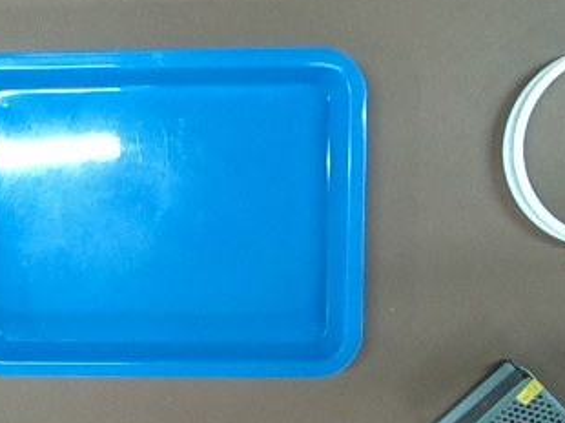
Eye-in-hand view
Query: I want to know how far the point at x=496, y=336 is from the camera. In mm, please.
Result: 625 millimetres.
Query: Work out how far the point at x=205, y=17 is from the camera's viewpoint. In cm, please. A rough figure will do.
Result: 59 centimetres.
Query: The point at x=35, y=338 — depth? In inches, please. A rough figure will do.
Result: 23 inches.
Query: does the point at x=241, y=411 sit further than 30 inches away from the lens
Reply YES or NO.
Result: NO.
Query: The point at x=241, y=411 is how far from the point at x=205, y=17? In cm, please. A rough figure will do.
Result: 33 centimetres.
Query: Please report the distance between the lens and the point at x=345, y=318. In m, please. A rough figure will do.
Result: 0.58 metres.
